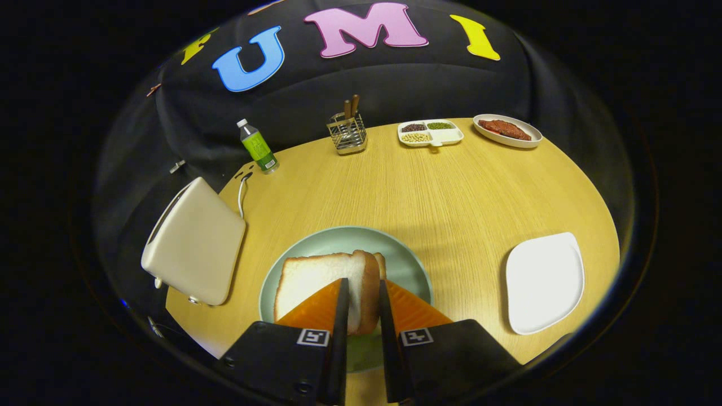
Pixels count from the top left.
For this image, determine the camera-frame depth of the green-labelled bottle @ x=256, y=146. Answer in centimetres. Approximately 44.3 centimetres
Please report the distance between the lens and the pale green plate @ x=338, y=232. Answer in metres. Approximately 0.225 metres
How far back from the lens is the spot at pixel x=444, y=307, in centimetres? Approximately 15.3 centimetres
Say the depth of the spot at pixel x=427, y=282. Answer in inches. Approximately 6.2 inches
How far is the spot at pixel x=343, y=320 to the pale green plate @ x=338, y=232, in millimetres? Approximately 144 millimetres
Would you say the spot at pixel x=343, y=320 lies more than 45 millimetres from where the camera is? Yes
